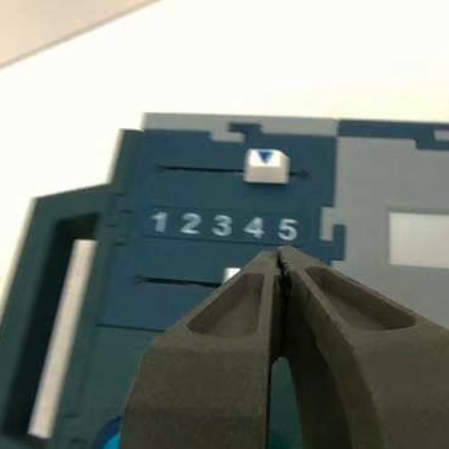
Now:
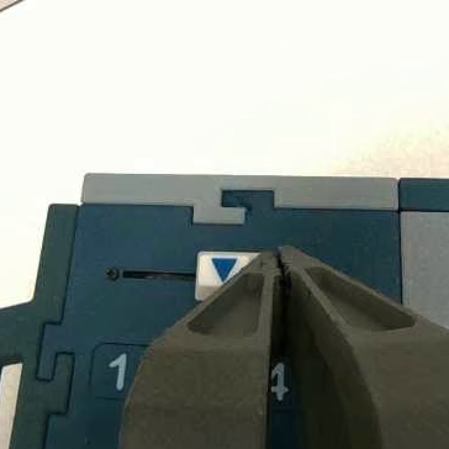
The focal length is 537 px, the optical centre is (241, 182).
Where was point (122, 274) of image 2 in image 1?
[166, 168]
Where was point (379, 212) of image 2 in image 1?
[325, 136]
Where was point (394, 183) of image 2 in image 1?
[335, 121]
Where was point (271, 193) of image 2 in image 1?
[259, 125]
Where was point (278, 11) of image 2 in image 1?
[275, 41]
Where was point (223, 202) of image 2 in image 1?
[229, 130]
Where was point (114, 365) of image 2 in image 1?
[157, 218]
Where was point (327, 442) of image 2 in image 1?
on the gripper
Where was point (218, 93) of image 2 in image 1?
[230, 93]
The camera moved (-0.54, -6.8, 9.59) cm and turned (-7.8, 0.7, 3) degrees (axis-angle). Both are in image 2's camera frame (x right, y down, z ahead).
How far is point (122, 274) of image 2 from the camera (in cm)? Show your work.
Match in image 1: (166, 168)
Lens distortion: small
Corrected for the turn = (166, 168) rotated by (7.8, -0.7, -3) degrees = (156, 98)
Shift in y = 98 - 274 = -176 px
Pixels from centre = 98 - 182 = -84 px
Depth = (focal length * move down - pixels from centre * move ahead) / shift = (537 * (-6.8) - (-84) * 9.59) / (-176) = (-3651.6 - (-805.56)) / (-176) = -2846.04 / (-176) = 16.2 cm
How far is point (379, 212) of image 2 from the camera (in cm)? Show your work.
Match in image 1: (325, 136)
Lens distortion: small
Corrected for the turn = (325, 136) rotated by (7.8, -0.7, -3) degrees = (316, 57)
Shift in y = 57 - 212 = -155 px
Pixels from centre = 57 - 182 = -125 px
Depth = (focal length * move down - pixels from centre * move ahead) / shift = (537 * (-6.8) - (-125) * 9.59) / (-155) = (-3651.6 - (-1198.75)) / (-155) = -2452.85 / (-155) = 15.8 cm
